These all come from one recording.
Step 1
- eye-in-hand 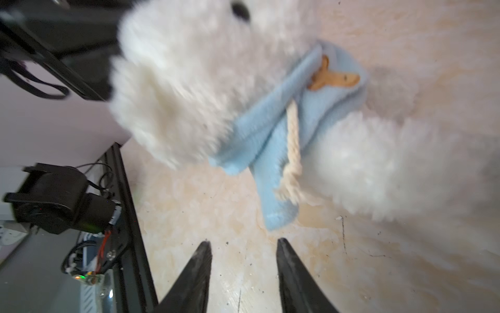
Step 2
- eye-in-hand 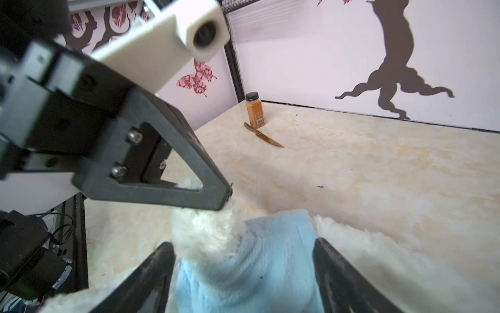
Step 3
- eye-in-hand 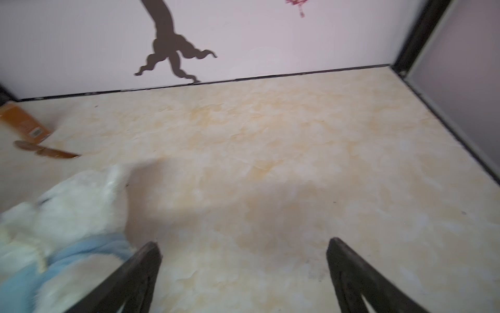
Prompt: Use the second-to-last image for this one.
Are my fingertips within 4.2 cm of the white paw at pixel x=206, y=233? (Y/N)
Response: Y.

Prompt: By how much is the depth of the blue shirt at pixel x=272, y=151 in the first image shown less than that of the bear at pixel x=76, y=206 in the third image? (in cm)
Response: 10.6

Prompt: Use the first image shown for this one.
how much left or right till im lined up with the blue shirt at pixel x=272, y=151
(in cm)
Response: right 1.8

